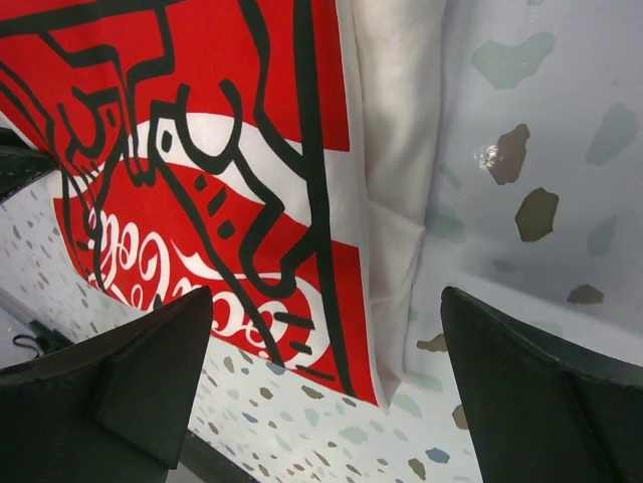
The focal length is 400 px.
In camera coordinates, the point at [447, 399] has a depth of 203 mm.
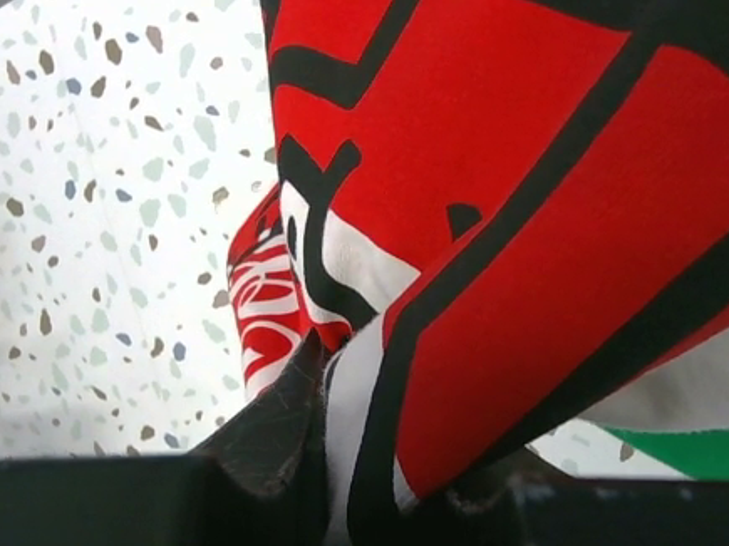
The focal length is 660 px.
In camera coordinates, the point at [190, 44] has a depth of 443 mm.
